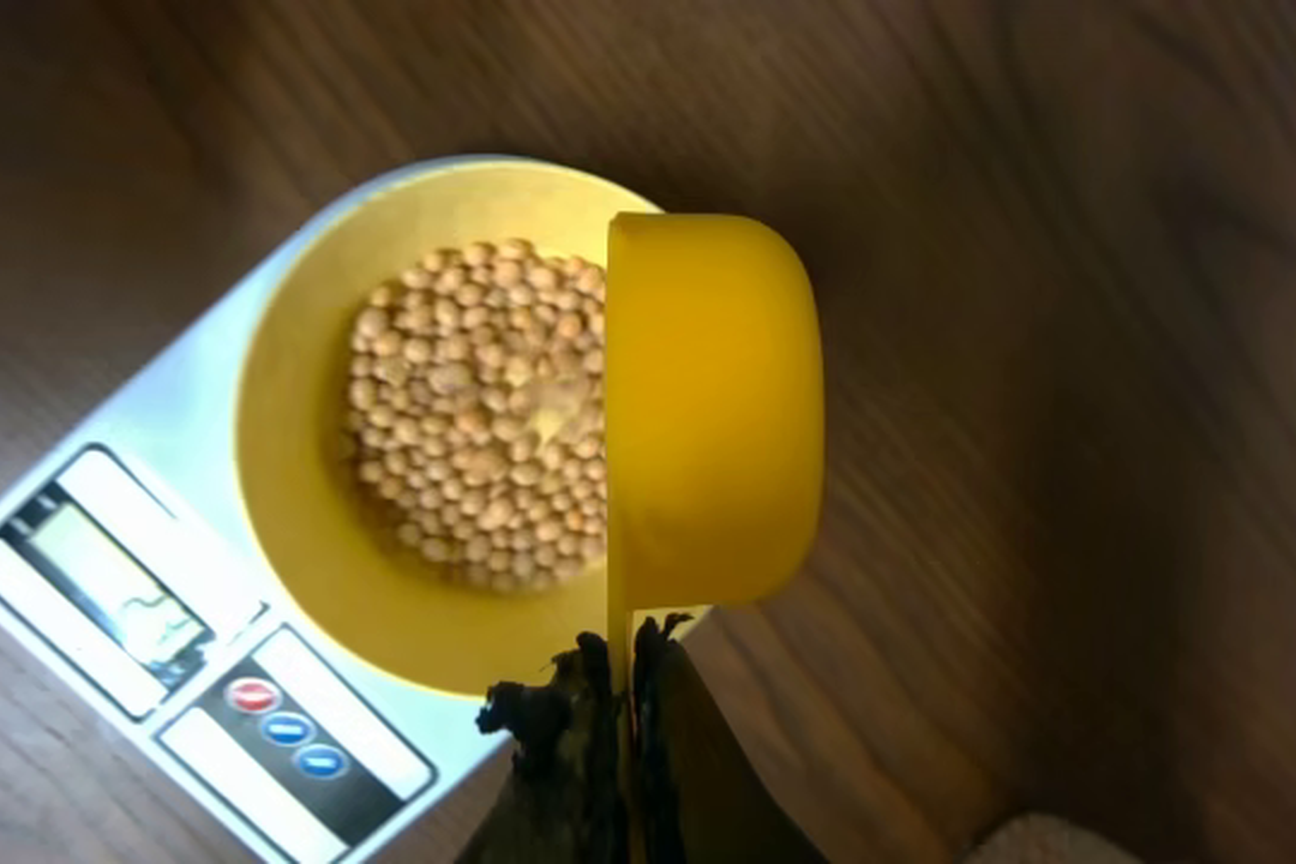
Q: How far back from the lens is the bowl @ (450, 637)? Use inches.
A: Somewhere near 7.5 inches.
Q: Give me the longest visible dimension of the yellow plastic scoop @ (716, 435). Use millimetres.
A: I'd guess 54 millimetres.
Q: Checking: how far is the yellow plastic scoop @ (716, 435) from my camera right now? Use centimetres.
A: It's 10.0 centimetres away.
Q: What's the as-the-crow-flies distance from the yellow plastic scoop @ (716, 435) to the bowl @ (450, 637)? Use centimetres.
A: 11.6 centimetres
